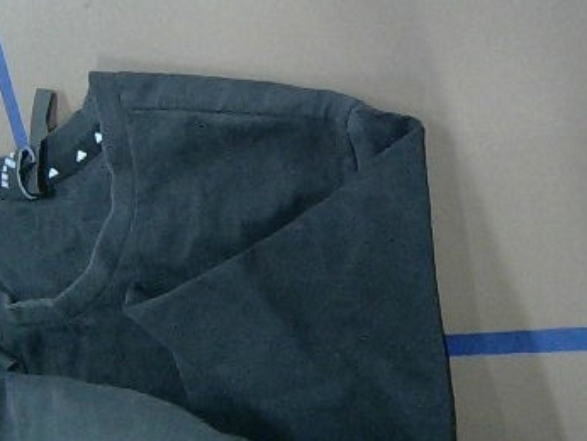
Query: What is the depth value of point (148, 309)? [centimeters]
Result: Approx. 38.9 cm
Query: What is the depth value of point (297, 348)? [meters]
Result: Approx. 0.364 m
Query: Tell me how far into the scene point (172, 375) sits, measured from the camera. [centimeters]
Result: Approx. 41.9 cm
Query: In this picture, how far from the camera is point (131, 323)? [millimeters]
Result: Approx. 422 mm
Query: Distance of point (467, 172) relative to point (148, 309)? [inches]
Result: Approx. 6.8 in
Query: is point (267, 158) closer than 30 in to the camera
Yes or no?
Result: Yes
